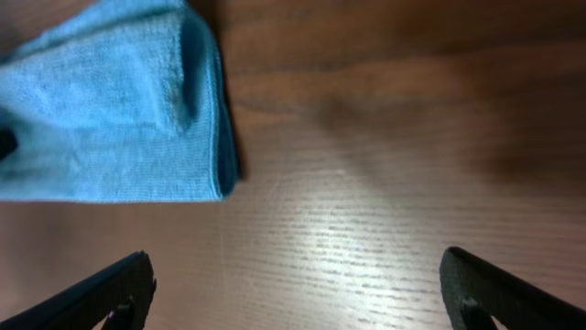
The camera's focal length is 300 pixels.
**Lining up with the cloth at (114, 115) — what's the left/right and up/down move for the gripper? No need to be exact.**
The gripper is lined up with the cloth once it moves 11 centimeters to the left and 2 centimeters up.

**Would moving the gripper 16 centimeters in its pointing direction leave it still before the cloth? (yes/no)**
no

